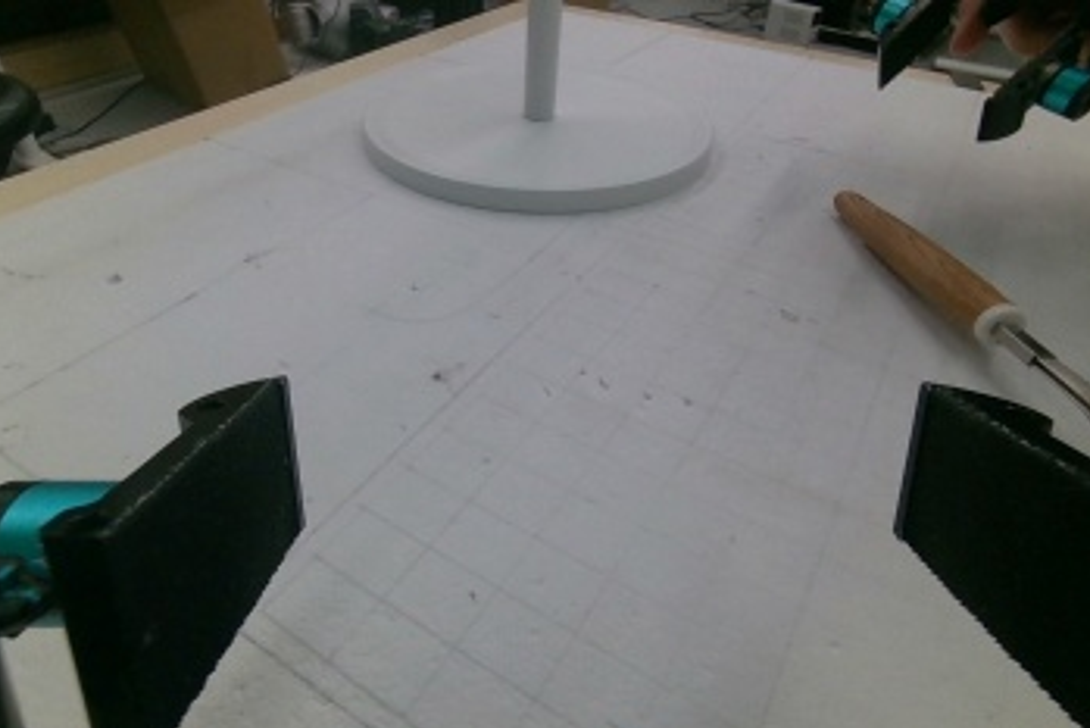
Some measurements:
Left/right direction to push the white pole at pixel x=538, y=89 to the handle at pixel x=932, y=273: right.
Vertical direction in the photo, the handle at pixel x=932, y=273 to the white pole at pixel x=538, y=89: up.
